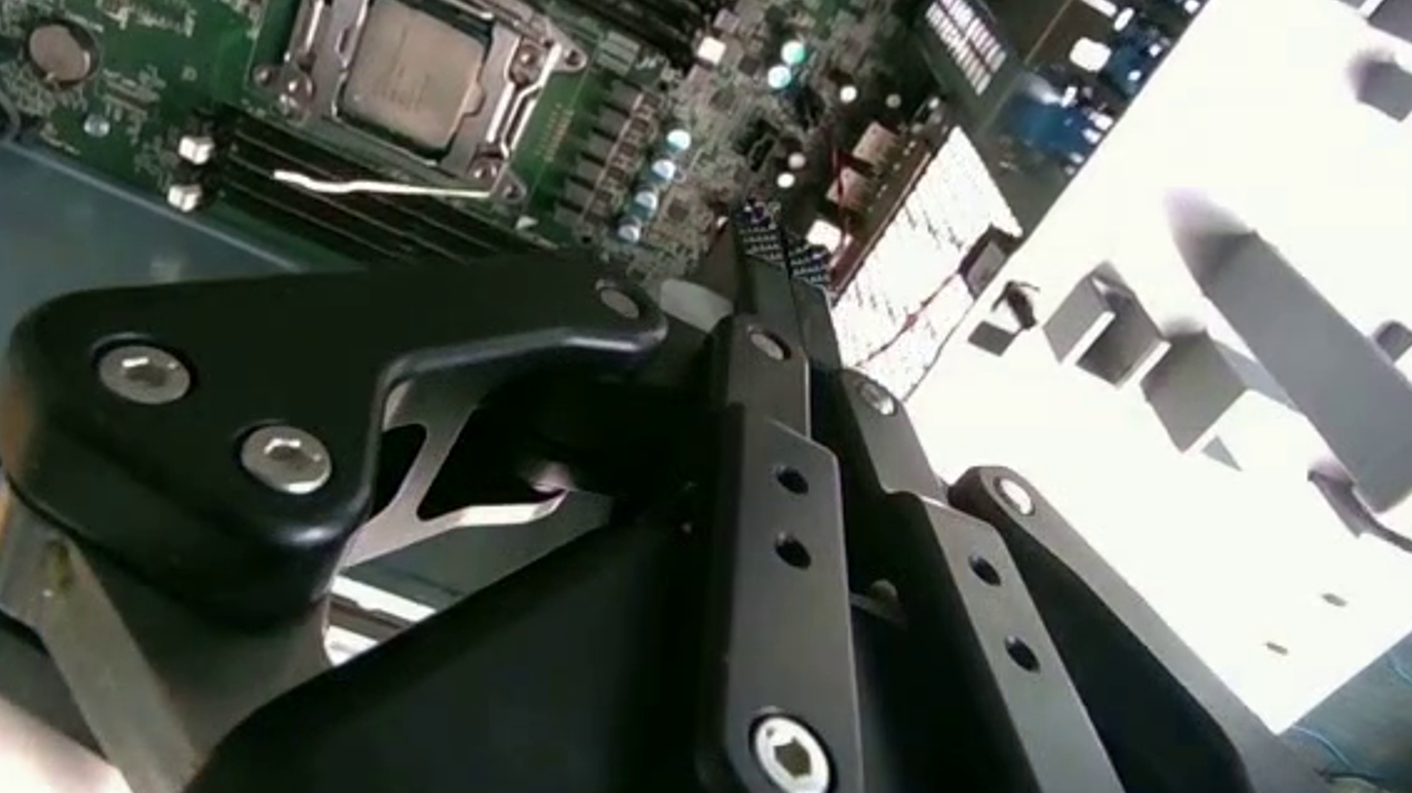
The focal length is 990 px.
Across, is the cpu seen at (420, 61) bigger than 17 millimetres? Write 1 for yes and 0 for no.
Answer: 1
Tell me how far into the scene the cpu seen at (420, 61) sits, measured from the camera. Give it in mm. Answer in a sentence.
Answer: The cpu seen at (420, 61) is at a depth of 334 millimetres.
